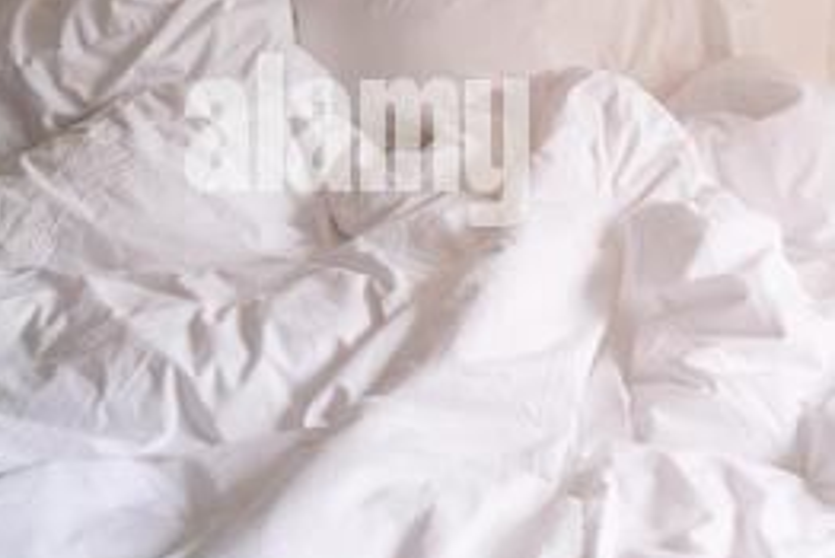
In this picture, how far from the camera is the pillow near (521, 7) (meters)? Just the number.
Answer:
2.694
